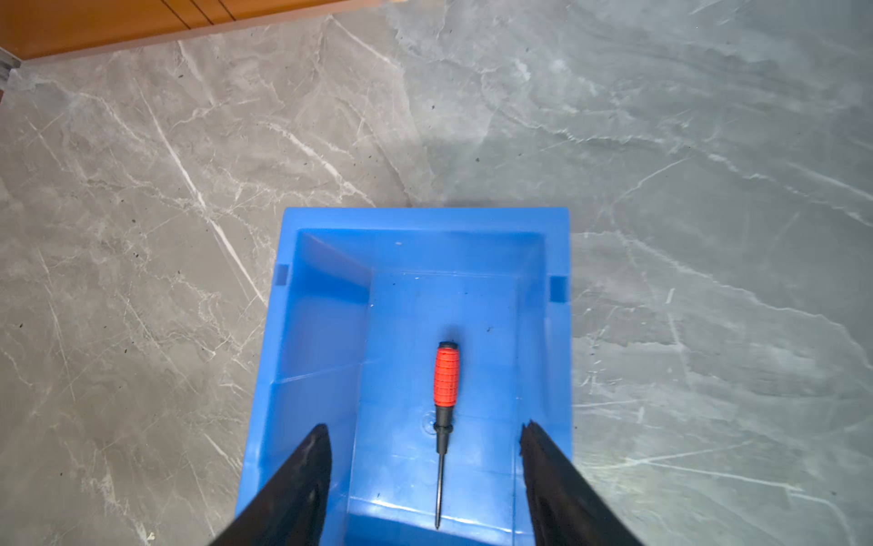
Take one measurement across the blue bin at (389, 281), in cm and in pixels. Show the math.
Real span ≈ 15.0 cm
Edge pixels: (258, 376), (570, 376)
Span in pixels = 570 - 258 = 312 px
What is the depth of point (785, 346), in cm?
20.6
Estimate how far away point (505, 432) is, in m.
0.228
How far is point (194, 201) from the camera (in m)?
0.332
